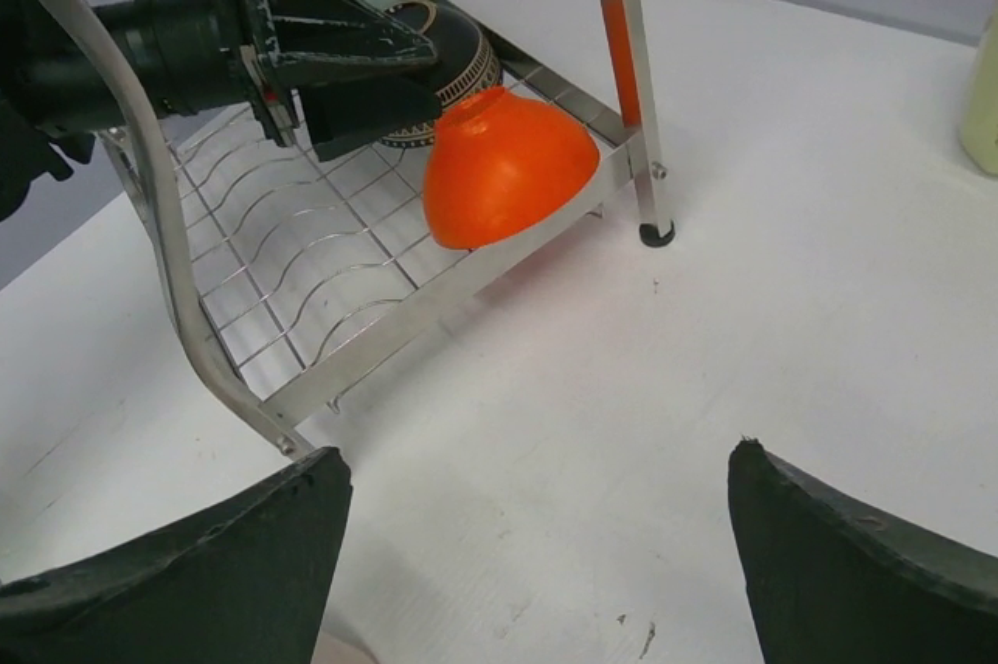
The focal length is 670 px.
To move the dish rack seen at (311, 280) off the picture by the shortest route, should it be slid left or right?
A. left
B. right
A. left
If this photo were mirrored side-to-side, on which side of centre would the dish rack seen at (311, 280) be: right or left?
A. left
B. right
B. right
